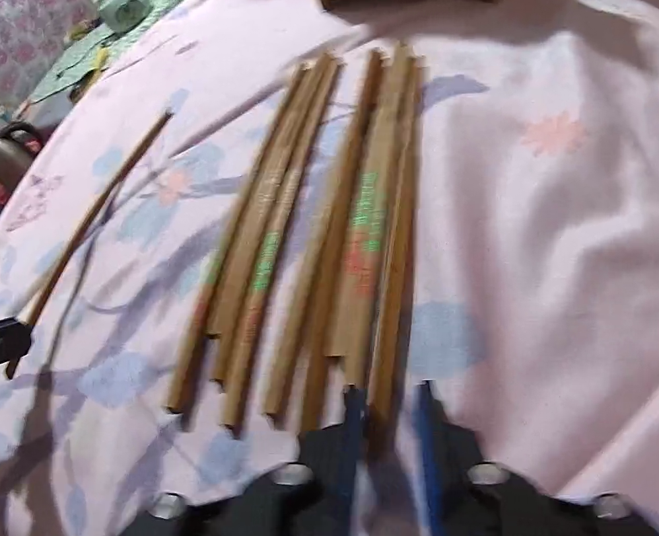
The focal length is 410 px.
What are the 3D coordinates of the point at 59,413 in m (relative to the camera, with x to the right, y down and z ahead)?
(-0.148, 0.072, 0.171)

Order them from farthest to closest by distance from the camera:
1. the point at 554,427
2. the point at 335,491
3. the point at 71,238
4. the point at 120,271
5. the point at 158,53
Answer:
1. the point at 158,53
2. the point at 71,238
3. the point at 120,271
4. the point at 554,427
5. the point at 335,491

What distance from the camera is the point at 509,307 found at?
12.8cm

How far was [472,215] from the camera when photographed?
0.150 m

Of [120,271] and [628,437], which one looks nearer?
[628,437]

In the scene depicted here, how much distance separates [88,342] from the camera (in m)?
0.186

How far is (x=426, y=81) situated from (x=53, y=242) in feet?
0.889

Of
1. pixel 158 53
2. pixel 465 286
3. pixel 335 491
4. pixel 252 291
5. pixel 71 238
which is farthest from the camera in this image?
pixel 158 53

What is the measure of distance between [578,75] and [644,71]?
49 millimetres

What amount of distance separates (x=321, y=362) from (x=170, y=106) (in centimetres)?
24.5

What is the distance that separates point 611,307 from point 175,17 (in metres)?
0.526

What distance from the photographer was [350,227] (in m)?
0.165

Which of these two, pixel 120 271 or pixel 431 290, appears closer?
pixel 431 290

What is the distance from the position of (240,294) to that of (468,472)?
116mm

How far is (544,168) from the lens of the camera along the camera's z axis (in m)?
0.151

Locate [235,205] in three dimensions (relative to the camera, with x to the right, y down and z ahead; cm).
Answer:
(-4.6, -3.0, 19.1)

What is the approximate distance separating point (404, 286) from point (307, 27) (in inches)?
9.59

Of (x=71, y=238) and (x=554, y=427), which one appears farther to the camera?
(x=71, y=238)

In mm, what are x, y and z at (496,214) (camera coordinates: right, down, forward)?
(64, -22, 147)

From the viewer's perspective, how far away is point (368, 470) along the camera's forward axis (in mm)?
116

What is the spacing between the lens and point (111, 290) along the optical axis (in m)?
0.198

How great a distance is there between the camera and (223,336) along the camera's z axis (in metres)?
0.156

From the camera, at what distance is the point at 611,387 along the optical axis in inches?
4.04
